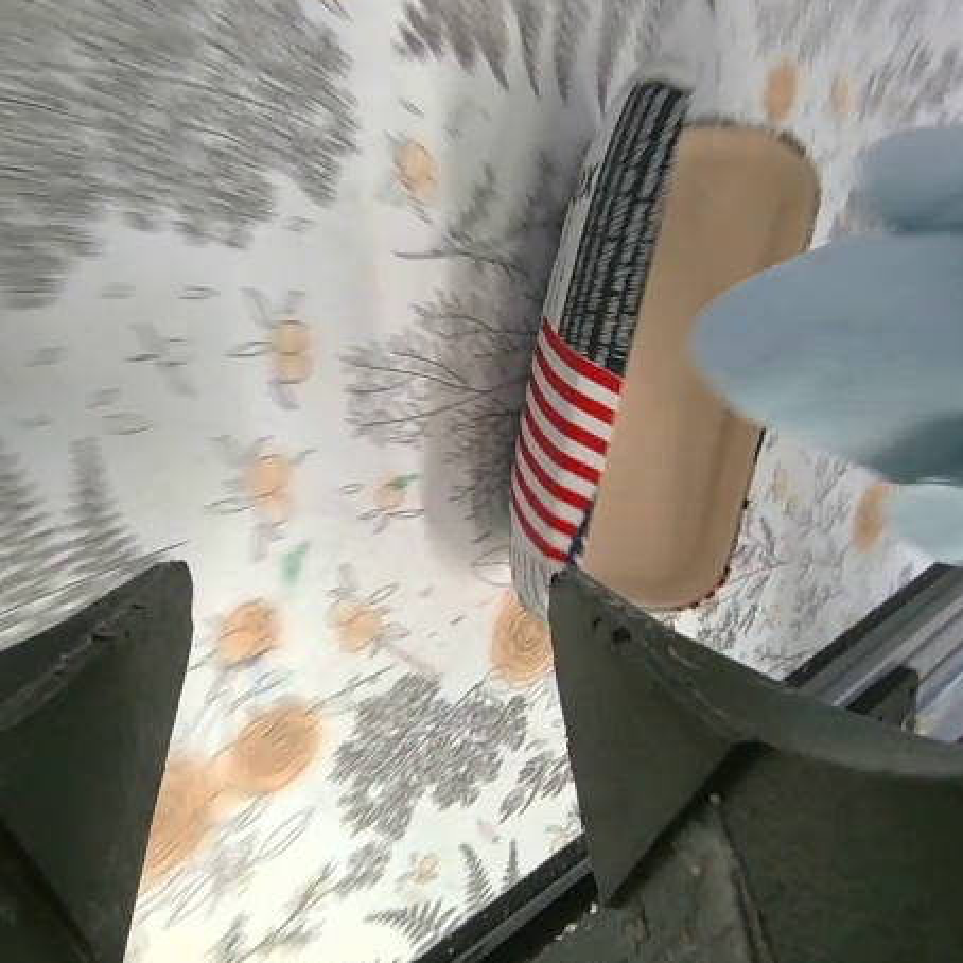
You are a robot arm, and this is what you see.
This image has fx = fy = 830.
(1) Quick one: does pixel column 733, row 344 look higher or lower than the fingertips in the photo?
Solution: Higher
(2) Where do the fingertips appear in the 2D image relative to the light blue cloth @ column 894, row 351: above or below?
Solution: Below
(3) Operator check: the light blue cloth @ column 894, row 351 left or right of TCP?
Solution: Right
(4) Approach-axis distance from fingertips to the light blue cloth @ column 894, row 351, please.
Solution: About 3.9 cm
